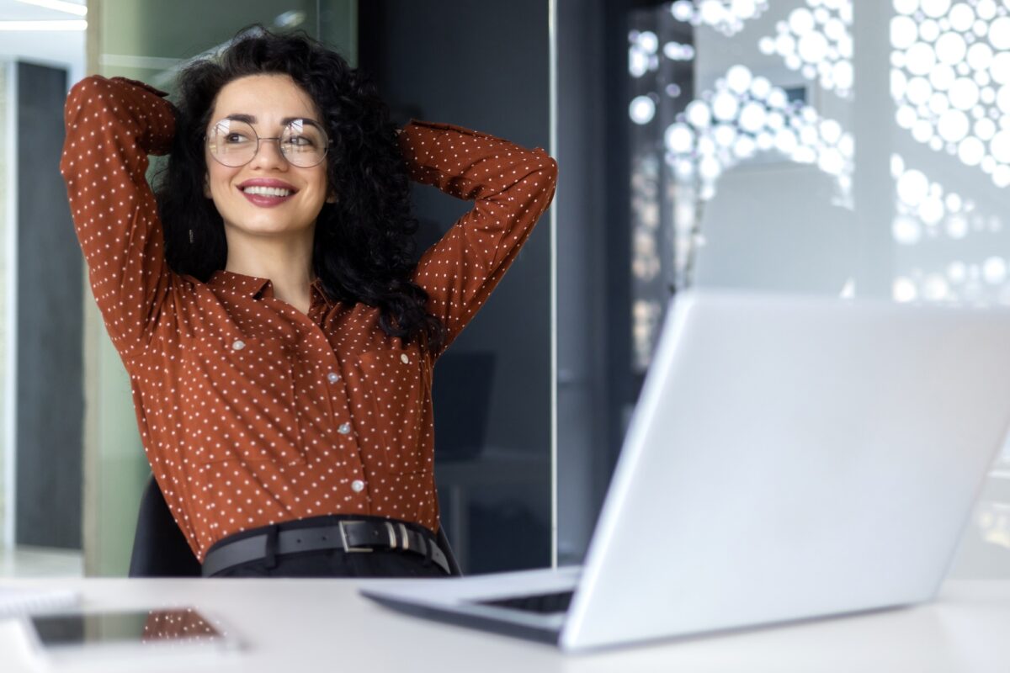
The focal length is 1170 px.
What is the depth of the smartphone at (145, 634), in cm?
80.0
